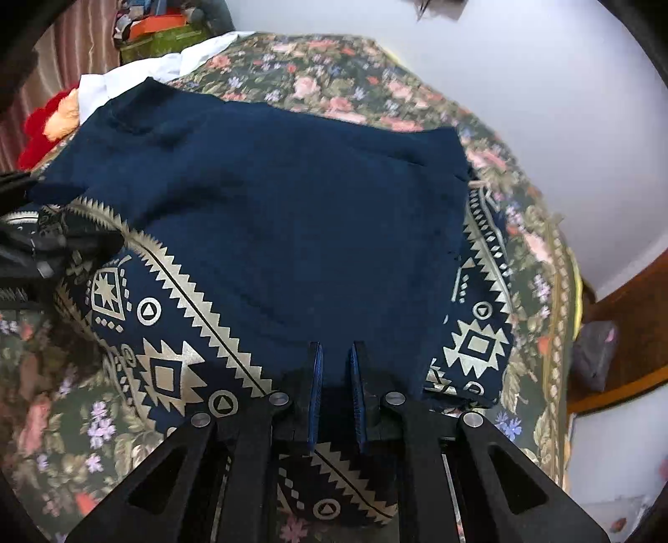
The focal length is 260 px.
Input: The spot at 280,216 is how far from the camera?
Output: Its depth is about 125 mm.
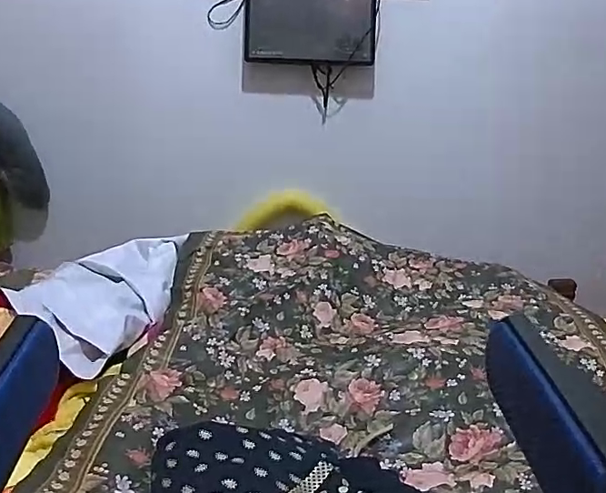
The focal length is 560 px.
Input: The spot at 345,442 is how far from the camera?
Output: Its depth is about 629 mm.
